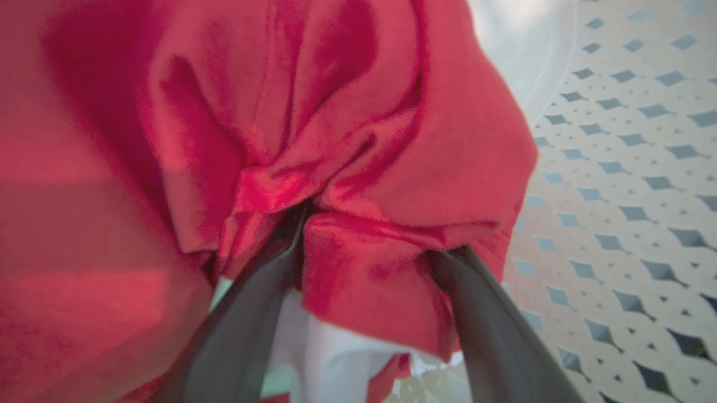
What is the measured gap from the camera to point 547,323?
0.347 feet

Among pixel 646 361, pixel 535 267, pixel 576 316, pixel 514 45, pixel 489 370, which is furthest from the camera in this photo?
pixel 514 45

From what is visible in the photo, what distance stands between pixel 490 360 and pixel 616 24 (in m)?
0.15

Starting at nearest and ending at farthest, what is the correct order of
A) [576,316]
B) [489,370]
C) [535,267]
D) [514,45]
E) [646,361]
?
[489,370] < [646,361] < [576,316] < [535,267] < [514,45]

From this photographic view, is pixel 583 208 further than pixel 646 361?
Yes

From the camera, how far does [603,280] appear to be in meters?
0.10

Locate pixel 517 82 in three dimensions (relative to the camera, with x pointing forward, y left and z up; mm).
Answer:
(150, -88, 61)

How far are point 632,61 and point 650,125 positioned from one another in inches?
1.21

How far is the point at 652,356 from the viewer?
0.256 feet

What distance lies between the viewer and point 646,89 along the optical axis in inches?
4.27

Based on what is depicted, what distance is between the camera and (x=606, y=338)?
3.53 inches

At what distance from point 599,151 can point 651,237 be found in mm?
44

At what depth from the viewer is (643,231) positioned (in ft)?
0.31

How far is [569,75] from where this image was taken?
13.8 centimetres

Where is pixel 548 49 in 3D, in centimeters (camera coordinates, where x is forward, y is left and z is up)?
(14.1, -10.0, 7.5)

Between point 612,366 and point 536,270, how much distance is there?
42 mm

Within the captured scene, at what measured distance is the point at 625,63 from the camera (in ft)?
0.38

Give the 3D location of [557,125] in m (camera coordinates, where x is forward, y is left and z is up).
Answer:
(0.141, -0.103, 0.035)

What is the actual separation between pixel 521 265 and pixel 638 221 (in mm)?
46

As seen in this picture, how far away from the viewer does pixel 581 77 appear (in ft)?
0.44

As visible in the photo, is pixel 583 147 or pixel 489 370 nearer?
pixel 489 370

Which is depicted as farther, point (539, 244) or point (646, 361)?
point (539, 244)
